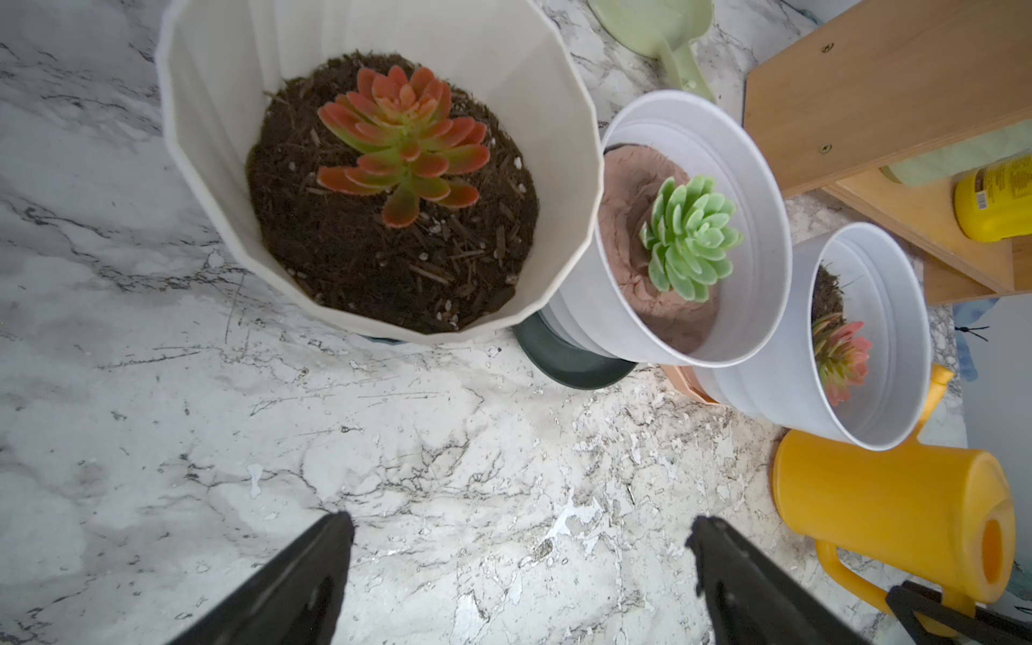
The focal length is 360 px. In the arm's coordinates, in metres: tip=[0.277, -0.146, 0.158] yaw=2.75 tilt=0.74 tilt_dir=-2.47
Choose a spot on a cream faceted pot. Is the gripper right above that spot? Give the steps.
Cream faceted pot: at (558, 112)
Spot straight below the gripper: (427, 451)
Offset right in the picture ≈ 0.033 m
Offset up in the picture ≈ 0.149 m
Picture right, in the arm's axes = (cos(yaw), sin(yaw)) = (cos(2.75), sin(2.75)) = (-0.924, 0.382)
Picture up, in the arm's axes = (-sin(yaw), cos(yaw)) = (-0.382, -0.924)
Move = offset right * picture right + offset up * picture up = 0.033 * (-0.924, 0.382) + 0.149 * (-0.382, -0.924) = (-0.087, -0.125) m
Goal = tip + move = (0.277, -0.146) + (-0.087, -0.125) = (0.190, -0.271) m
Length of the move = sqrt((-0.087)^2 + (-0.125)^2) = 0.152 m
Lined up (within 0.02 m)? 0.152 >= 0.02, so no
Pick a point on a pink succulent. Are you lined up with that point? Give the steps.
Pink succulent: at (840, 358)
Spot straight below the gripper: (427, 451)
Offset right in the picture ≈ 0.240 m
Offset up in the picture ≈ 0.053 m
Picture right, in the arm's axes = (cos(yaw), sin(yaw)) = (cos(2.75), sin(2.75)) = (-0.924, 0.382)
Picture up, in the arm's axes = (-sin(yaw), cos(yaw)) = (-0.382, -0.924)
Move = offset right * picture right + offset up * picture up = 0.240 * (-0.924, 0.382) + 0.053 * (-0.382, -0.924) = (-0.242, 0.043) m
Goal = tip + move = (0.277, -0.146) + (-0.242, 0.043) = (0.035, -0.103) m
Length of the move = sqrt((-0.242)^2 + 0.043^2) = 0.246 m
Lined up (within 0.02 m)? 0.246 >= 0.02, so no
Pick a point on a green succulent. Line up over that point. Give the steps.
Green succulent: at (689, 237)
Spot straight below the gripper: (427, 451)
Offset right in the picture ≈ 0.107 m
Offset up in the picture ≈ 0.106 m
Picture right, in the arm's axes = (cos(yaw), sin(yaw)) = (cos(2.75), sin(2.75)) = (-0.924, 0.382)
Picture up, in the arm's axes = (-sin(yaw), cos(yaw)) = (-0.382, -0.924)
Move = offset right * picture right + offset up * picture up = 0.107 * (-0.924, 0.382) + 0.106 * (-0.382, -0.924) = (-0.139, -0.057) m
Goal = tip + move = (0.277, -0.146) + (-0.139, -0.057) = (0.138, -0.203) m
Length of the move = sqrt((-0.139)^2 + (-0.057)^2) = 0.150 m
Already lined up (within 0.02 m)? 0.150 >= 0.02, so no
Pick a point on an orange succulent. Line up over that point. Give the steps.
Orange succulent: at (402, 143)
Spot straight below the gripper: (427, 451)
Offset right in the picture ≈ -0.032 m
Offset up in the picture ≈ 0.121 m
Picture right, in the arm's axes = (cos(yaw), sin(yaw)) = (cos(2.75), sin(2.75)) = (-0.924, 0.382)
Picture up, in the arm's axes = (-sin(yaw), cos(yaw)) = (-0.382, -0.924)
Move = offset right * picture right + offset up * picture up = -0.032 * (-0.924, 0.382) + 0.121 * (-0.382, -0.924) = (-0.017, -0.124) m
Goal = tip + move = (0.277, -0.146) + (-0.017, -0.124) = (0.260, -0.270) m
Length of the move = sqrt((-0.017)^2 + (-0.124)^2) = 0.125 m
Already lined up (within 0.02 m)? 0.125 >= 0.02, so no
